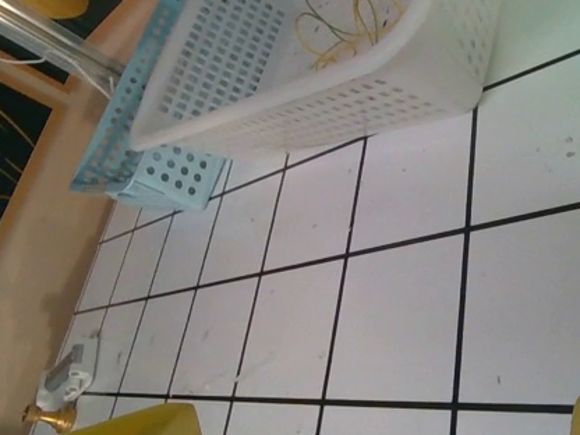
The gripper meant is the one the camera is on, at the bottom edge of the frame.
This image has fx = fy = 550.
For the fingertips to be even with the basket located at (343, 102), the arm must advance 273 millimeters.
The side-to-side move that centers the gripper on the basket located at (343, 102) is 20 millimeters to the left.
